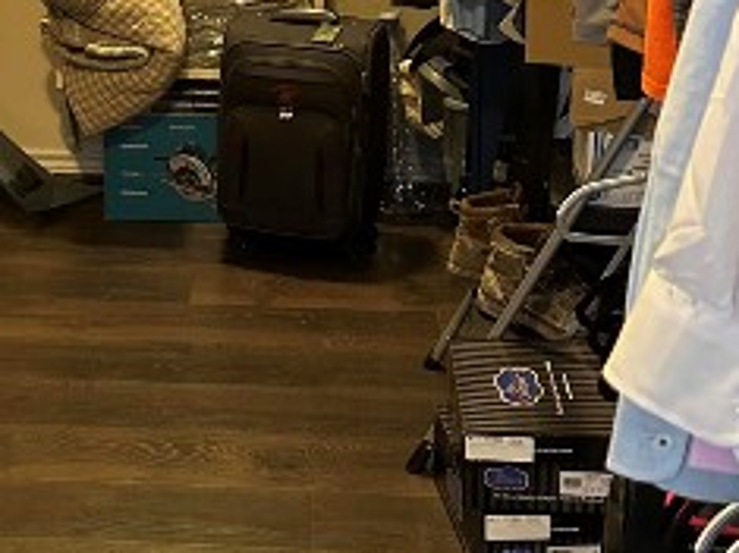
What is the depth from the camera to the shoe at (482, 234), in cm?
353.2
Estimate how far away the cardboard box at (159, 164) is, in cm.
404.7
